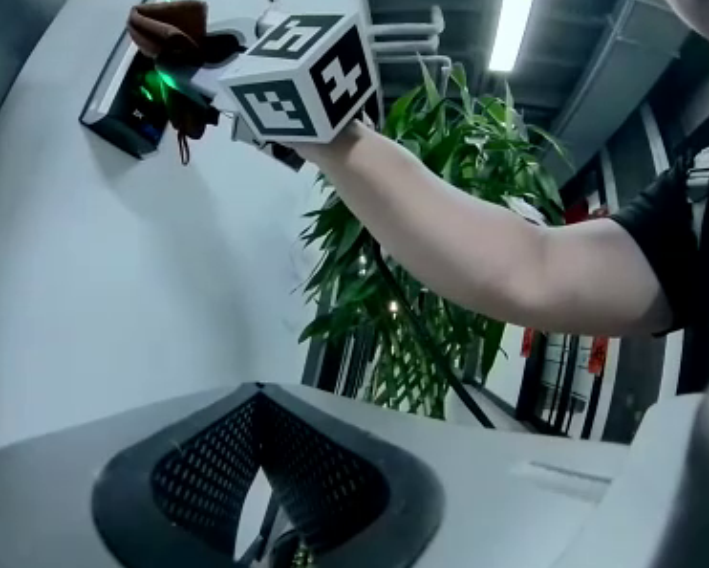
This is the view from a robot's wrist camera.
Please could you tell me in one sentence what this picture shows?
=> A person's bare arm, with a marker-covered cube at the wrist, reaches up and holds a brown item near a dark device with green lights on a white wall, with a leafy plant behind.
depth of the keypad at column 123, row 98
In cm, please. Round it. Return JSON.
=> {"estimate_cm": 17}
How far is pixel column 155, row 268 from the keypad at column 123, row 98? In cm, please. Round it. Return JSON.
=> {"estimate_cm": 20}
Depth check: which is nearer the camera, pixel column 484, row 308 or pixel column 440, row 54? Return JSON.
=> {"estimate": "pixel column 484, row 308"}
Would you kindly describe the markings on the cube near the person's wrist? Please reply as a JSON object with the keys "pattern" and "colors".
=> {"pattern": "blocky square marker codes", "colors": ["black", "white"]}
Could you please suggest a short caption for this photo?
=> Reaching toward a wall-mounted device
